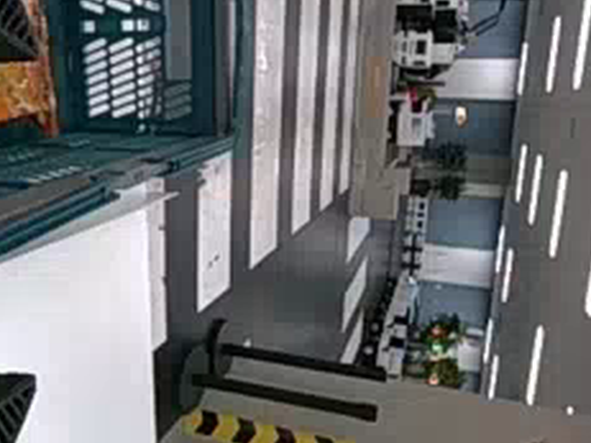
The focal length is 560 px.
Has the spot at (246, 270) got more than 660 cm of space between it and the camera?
No.

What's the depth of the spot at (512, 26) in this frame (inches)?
549.7 in.

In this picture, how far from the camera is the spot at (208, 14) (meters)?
Somewhere near 0.426 m.

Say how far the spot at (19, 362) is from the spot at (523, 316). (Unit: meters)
That's roughly 10.515 m.

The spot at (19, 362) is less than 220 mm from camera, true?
No.

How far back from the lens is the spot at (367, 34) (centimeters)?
665.2 cm from the camera.

